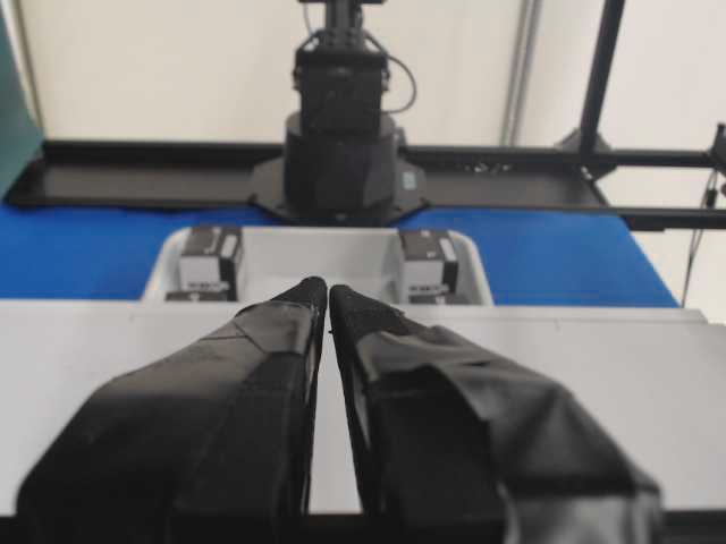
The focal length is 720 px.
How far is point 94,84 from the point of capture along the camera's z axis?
45.54 inches

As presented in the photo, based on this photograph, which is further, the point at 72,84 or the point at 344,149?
the point at 72,84

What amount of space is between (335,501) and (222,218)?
1.484 feet

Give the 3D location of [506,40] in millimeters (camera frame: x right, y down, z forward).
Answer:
(244, -354, 1124)

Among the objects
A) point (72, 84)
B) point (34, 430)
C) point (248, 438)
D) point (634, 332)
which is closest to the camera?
point (248, 438)

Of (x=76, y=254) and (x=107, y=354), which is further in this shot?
(x=76, y=254)

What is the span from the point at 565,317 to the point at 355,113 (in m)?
0.31

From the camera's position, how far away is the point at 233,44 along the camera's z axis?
3.681ft

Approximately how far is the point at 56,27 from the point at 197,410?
1.19 metres

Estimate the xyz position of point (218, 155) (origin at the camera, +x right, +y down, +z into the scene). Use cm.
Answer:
(-15.7, -13.3, 86.1)

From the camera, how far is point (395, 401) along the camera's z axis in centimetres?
6.8

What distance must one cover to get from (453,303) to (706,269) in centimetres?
96.4

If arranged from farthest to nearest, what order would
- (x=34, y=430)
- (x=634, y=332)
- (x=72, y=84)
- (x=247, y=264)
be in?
(x=72, y=84)
(x=247, y=264)
(x=634, y=332)
(x=34, y=430)

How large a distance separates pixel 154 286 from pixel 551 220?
1.369ft

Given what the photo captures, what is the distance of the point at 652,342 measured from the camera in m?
0.42

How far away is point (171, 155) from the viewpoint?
0.86m

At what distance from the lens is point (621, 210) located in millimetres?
772

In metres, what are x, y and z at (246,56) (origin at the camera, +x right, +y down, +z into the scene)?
(-0.161, -0.331, 1.130)

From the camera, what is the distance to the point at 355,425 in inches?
3.58

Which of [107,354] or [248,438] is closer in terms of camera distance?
[248,438]

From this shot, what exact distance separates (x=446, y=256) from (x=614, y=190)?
0.41 metres

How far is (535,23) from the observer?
1.11 metres

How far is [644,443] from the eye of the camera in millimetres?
363
